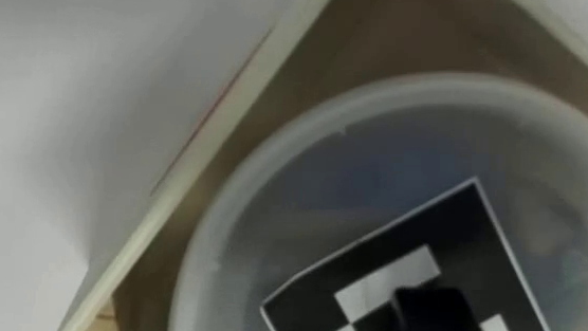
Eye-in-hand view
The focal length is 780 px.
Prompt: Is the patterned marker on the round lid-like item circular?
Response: No, the patterned marker has straight edges and sharp corners.

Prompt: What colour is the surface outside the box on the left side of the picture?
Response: Light grey or white

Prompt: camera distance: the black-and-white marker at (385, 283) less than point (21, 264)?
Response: Yes.

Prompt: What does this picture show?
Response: A close view of a round, translucent plastic item with a black-and-white patterned marker on it, sitting inside a box with pale edges.

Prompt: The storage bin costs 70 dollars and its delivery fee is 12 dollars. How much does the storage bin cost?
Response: The storage bin costs 70 dollars.

